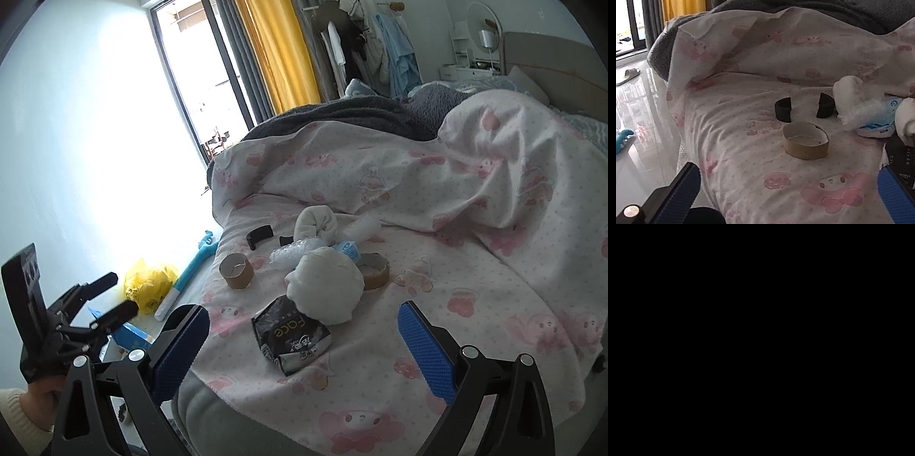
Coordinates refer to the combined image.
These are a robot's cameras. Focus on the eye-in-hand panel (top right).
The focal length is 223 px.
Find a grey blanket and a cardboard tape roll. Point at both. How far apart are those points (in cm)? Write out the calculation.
Grey blanket: pixel (789, 3), depth: about 47.7 cm
Cardboard tape roll: pixel (806, 142), depth: about 24.5 cm
Offset across the image: about 27.4 cm
Depth offset = 47.7 - 24.5 = 23.2 cm
Total distance = sqrt(offset across the image^2 + depth offset^2) = sqrt(27.4^2 + 23.2^2) = 35.9 cm
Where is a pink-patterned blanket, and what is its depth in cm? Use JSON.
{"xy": [826, 200], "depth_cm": 20.4}
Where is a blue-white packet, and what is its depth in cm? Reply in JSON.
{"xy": [880, 124], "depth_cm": 27.6}
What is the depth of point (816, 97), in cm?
38.1
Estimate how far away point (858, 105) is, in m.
0.284
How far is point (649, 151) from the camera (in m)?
0.827
